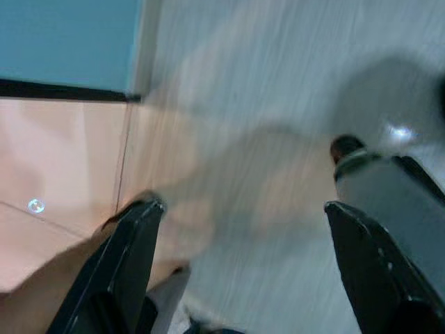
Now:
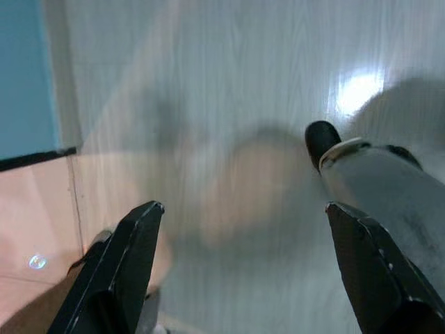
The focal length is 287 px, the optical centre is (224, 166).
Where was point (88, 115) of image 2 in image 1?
[161, 64]
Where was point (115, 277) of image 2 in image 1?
on the gripper
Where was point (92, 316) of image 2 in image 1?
on the gripper
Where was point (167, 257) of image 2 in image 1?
[208, 231]
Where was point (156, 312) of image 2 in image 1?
[180, 288]
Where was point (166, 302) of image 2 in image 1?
[194, 279]
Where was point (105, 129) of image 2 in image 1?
[175, 82]
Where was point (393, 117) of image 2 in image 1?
out of view
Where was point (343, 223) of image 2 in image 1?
on the gripper
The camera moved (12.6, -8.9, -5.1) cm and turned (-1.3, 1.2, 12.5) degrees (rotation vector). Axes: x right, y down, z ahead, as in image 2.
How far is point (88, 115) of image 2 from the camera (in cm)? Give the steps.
Same point in image 1: (161, 64)
Lens distortion: small
Without the rotation = (161, 64) rotated by (1.3, -1.2, -12.5) degrees = (133, 73)
Shift in x = 133 - 88 = 45 px
Pixels from centre = 133 - 224 = -91 px
Depth = (focal length * move right - pixels from centre * move ahead) / shift = (287 * 12.6 - (-91) * (-5.1)) / 45 = (3616.2 - 464.1) / 45 = 3152.1 / 45 = 70.0 cm
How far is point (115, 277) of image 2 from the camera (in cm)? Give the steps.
Same point in image 1: it moves with the camera, so can't triangulate
Estimated depth ~ 6.8 cm
